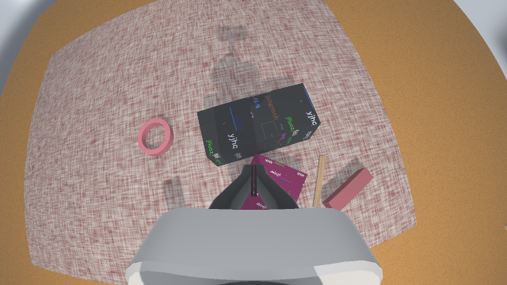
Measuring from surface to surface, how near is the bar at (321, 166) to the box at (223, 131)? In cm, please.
5.1 cm
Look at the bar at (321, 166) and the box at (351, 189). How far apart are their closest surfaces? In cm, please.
0.8 cm
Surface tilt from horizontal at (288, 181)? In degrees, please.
0°
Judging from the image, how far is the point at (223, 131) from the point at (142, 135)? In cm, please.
26.2 cm
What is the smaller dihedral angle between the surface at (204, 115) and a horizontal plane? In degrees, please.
0°
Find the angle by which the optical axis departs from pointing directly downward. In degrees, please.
17°
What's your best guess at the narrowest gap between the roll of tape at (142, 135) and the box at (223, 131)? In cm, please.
9.9 cm
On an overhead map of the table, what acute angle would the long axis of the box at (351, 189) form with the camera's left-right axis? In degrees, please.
37°
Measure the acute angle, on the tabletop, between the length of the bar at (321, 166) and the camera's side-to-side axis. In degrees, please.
79°
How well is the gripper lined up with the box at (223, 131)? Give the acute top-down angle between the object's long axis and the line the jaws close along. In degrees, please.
17°
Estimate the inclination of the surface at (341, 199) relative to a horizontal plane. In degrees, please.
0°
